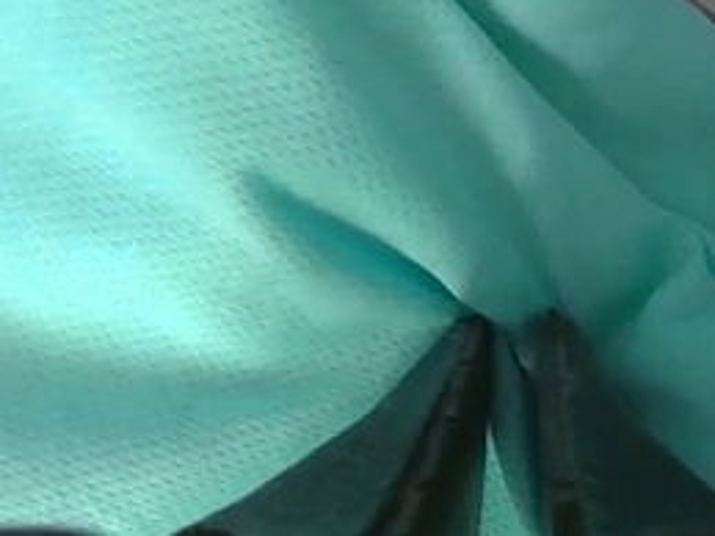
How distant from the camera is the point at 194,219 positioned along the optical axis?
0.438 feet

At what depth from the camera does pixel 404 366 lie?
136mm

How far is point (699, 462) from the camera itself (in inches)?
5.10

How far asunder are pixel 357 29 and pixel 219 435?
0.173 feet

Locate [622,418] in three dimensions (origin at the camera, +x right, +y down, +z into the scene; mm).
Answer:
(26, 15, 103)

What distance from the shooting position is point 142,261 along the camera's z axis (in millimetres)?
137

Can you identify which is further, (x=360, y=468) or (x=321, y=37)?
(x=321, y=37)

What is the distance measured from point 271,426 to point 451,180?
0.038 metres

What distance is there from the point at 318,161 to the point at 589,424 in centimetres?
4.5

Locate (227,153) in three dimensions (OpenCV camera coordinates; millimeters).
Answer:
(-14, -13, 128)

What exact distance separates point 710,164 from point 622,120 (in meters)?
0.013

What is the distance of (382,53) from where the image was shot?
0.412 feet

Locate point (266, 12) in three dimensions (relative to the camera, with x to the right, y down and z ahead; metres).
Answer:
(-0.010, -0.028, 0.123)

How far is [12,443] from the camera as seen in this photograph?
145 mm

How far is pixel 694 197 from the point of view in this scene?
0.133 metres

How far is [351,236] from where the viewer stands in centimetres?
13.2

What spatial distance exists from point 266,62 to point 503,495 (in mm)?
62

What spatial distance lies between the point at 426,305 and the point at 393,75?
0.029m

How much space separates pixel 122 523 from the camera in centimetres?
14.3
